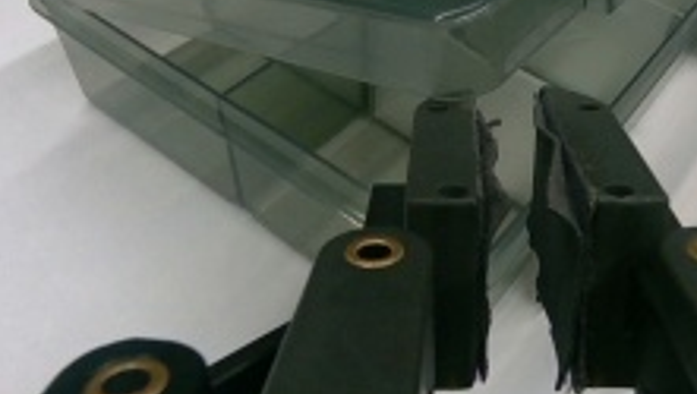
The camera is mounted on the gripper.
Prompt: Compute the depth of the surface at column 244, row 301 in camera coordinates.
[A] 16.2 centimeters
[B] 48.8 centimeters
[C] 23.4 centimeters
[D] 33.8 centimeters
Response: A

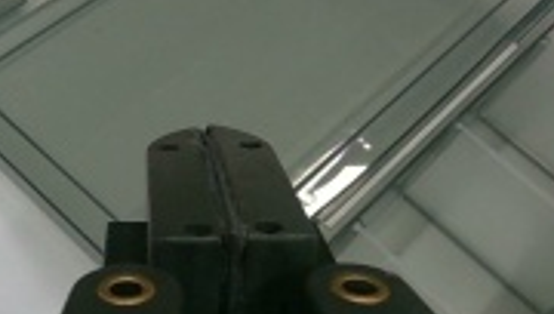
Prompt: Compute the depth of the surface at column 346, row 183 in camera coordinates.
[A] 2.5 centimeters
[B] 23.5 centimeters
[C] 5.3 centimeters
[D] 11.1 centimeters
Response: B

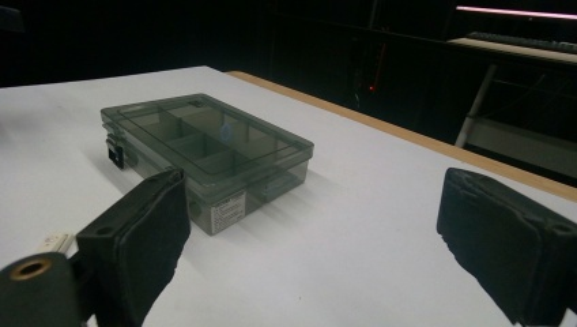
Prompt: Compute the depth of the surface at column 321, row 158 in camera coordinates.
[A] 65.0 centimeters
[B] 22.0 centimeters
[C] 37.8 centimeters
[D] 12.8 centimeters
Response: C

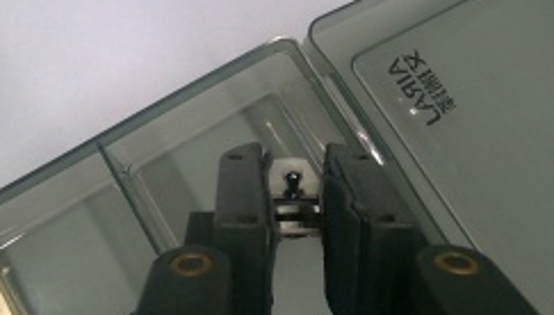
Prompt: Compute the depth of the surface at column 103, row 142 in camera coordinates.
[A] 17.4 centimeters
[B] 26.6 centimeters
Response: A

